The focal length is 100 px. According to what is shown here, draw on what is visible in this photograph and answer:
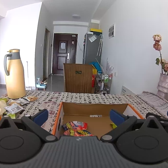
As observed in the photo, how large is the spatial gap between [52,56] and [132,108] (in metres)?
4.522

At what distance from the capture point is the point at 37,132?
0.199ft

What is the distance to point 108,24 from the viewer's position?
7.603 feet

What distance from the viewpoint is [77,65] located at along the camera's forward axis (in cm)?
122.1

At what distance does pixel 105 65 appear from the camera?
8.469ft

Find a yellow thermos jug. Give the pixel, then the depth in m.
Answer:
(14,75), 0.462 m

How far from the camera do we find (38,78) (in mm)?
2655

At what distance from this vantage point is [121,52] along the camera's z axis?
1.682 meters

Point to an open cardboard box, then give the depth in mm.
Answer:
(94,108), 425 mm

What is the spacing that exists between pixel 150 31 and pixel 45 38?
3447 mm

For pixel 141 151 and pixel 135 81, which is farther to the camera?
pixel 135 81

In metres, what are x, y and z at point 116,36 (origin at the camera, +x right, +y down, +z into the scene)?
(0.723, -1.048, 1.878)

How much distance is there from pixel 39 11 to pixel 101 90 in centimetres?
276.4

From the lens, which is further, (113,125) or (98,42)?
(98,42)

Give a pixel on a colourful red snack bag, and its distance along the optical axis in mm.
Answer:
[76,128], 270 mm

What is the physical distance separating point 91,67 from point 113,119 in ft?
3.896

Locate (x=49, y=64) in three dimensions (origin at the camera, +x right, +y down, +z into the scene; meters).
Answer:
(-1.532, -0.884, 4.110)

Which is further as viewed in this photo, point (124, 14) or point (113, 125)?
point (124, 14)

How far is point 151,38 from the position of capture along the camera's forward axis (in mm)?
861

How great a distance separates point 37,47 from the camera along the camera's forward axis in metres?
2.461
